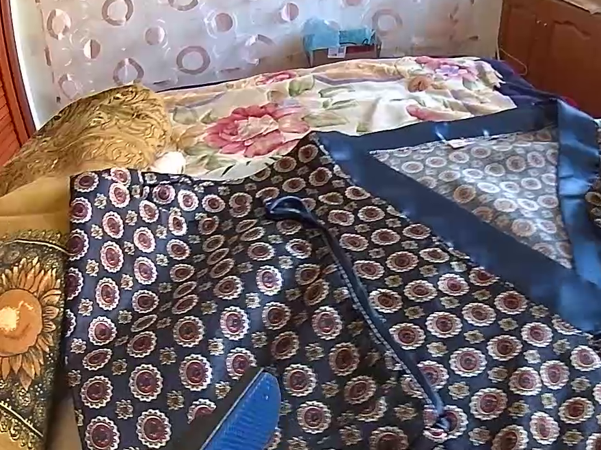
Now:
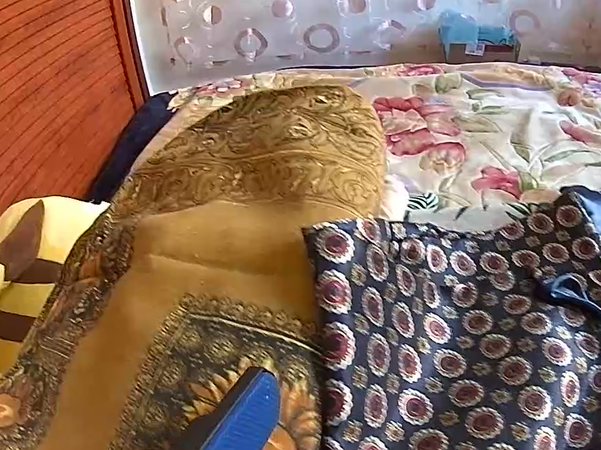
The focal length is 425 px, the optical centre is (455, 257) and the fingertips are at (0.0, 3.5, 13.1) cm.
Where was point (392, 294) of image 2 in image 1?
[133, 219]
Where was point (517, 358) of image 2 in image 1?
[227, 259]
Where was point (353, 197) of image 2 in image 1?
[117, 157]
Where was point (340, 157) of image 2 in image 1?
[118, 133]
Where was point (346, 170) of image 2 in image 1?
[118, 141]
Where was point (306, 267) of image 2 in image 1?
[70, 201]
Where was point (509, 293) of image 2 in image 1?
[243, 219]
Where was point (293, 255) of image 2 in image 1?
[65, 196]
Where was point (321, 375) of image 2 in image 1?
[66, 266]
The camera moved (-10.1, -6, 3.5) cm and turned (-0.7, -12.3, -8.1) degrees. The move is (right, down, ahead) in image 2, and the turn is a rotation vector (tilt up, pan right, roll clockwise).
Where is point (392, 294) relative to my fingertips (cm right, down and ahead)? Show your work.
Same point in image 1: (133, 219)
Lens distortion: too large to triangulate
Depth: about 17.4 cm
Right of the camera = (x - centre x) * depth / focal length = (392 - 455) * 17.4 / 425 = -2.6 cm
Down from the camera = (y - centre y) * depth / focal length = (294 - 257) * 17.4 / 425 = 1.5 cm
From the fingertips = (right, down, depth) - fingertips = (-2.6, 1.5, 17.4) - (0.0, 3.5, 13.1) = (-2.6, -2.0, 4.3) cm
Between the fingers? no
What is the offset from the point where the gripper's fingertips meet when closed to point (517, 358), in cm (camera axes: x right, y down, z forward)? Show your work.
Same point in image 1: (227, 259)
Lens distortion: too large to triangulate
Depth: about 18.7 cm
Right of the camera = (x - centre x) * depth / focal length = (517 - 455) * 18.7 / 425 = 2.7 cm
Down from the camera = (y - centre y) * depth / focal length = (358 - 257) * 18.7 / 425 = 4.4 cm
From the fingertips = (right, down, depth) - fingertips = (2.7, 4.4, 18.7) - (0.0, 3.5, 13.1) = (2.7, 0.9, 5.6) cm
Between the fingers? no
